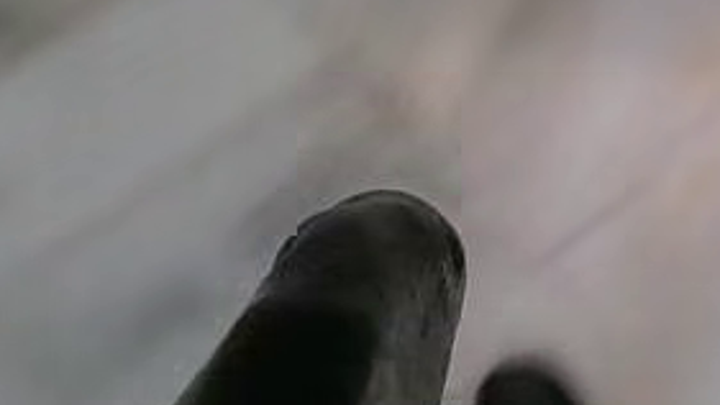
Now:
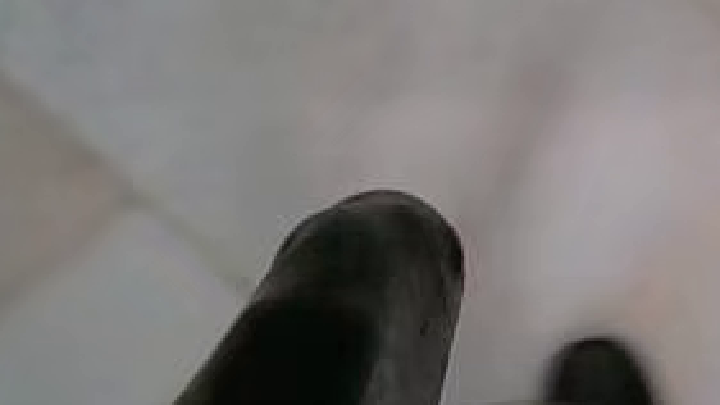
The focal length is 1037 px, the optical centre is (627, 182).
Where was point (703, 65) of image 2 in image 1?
out of view
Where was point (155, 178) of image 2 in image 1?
out of view
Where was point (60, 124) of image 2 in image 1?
out of view
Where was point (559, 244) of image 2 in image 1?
[623, 21]
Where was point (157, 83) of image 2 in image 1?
out of view
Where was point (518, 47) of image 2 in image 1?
out of view
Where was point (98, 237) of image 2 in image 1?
out of view
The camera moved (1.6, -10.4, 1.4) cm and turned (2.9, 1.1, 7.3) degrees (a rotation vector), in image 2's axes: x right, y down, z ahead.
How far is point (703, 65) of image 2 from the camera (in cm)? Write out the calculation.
Match in image 1: out of view, so can't triangulate
Estimated depth ≈ 63.9 cm
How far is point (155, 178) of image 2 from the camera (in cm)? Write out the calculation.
Match in image 1: out of view, so can't triangulate
Estimated depth ≈ 64.9 cm
